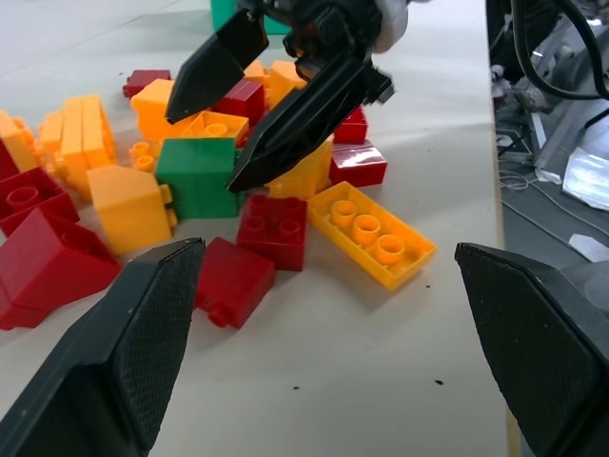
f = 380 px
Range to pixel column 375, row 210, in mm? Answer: 186 millimetres
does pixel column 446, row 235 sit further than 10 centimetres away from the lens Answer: yes
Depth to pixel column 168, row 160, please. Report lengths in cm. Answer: 18.7 centimetres
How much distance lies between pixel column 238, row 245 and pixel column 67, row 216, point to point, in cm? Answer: 9.2 centimetres
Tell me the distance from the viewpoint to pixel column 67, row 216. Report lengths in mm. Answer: 186 millimetres
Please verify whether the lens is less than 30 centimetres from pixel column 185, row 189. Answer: yes
